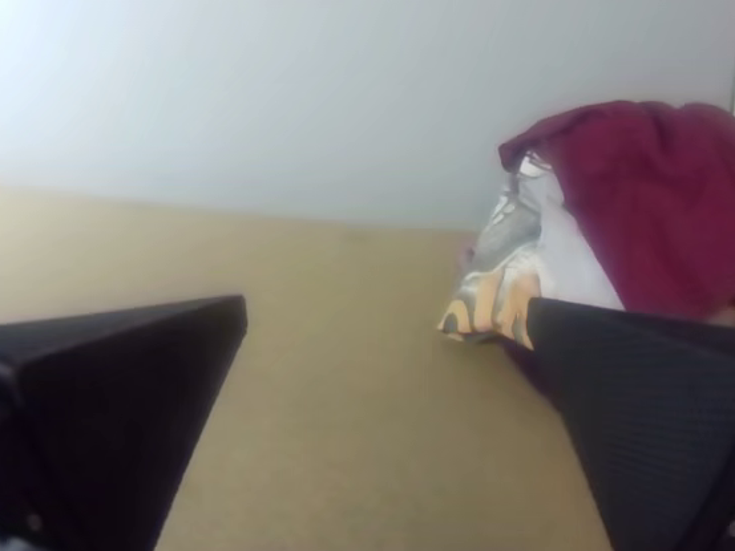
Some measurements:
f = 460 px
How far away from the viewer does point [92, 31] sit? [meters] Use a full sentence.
The estimated depth of point [92, 31] from the camera is 0.585 m.
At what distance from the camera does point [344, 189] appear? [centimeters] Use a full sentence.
Relative to the camera, point [344, 189] sits at a depth of 67.4 cm.
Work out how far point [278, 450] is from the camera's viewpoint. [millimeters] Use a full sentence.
From the lens, point [278, 450] is about 255 mm away.
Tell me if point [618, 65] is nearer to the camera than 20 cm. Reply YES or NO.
NO
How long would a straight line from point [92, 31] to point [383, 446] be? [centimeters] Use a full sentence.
A straight line from point [92, 31] to point [383, 446] would be 75.9 cm long.
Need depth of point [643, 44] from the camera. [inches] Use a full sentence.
The camera sees point [643, 44] at a depth of 20.8 in.
